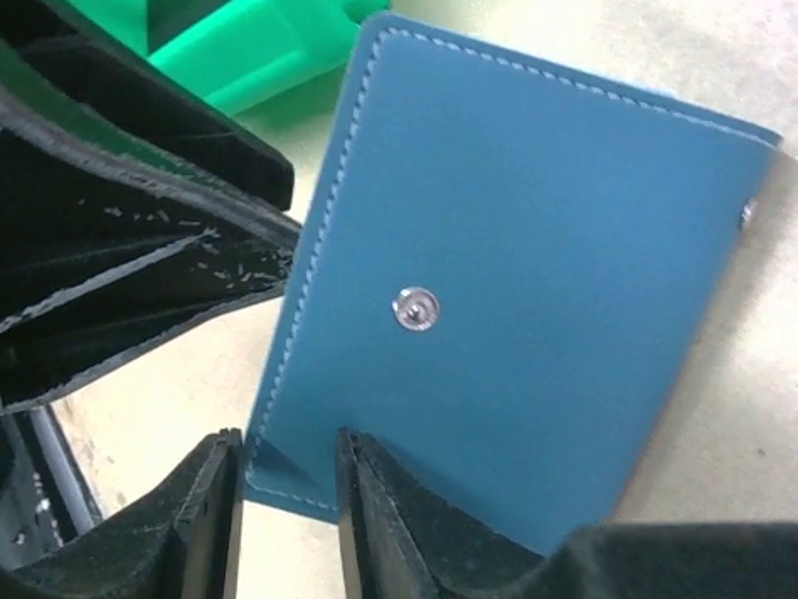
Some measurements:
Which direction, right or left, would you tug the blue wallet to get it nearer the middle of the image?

left

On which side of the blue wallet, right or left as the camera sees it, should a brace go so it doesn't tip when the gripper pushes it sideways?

right

